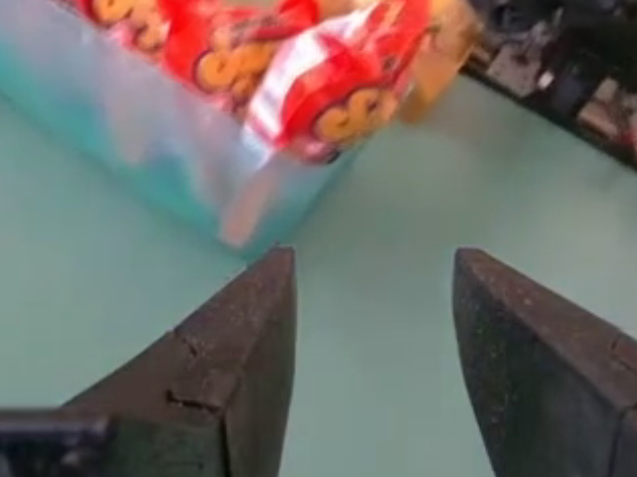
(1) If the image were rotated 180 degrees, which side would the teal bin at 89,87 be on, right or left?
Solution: Right
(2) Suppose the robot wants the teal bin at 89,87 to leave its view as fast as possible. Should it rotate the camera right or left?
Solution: Right
